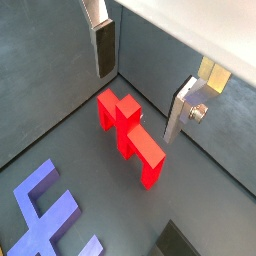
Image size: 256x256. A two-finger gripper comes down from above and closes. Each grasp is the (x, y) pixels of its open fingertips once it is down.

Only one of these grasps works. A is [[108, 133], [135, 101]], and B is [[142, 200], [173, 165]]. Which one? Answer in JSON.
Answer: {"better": "A", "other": "off_balance"}

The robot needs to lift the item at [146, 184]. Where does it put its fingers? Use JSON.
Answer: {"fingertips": [[112, 129], [142, 114]]}

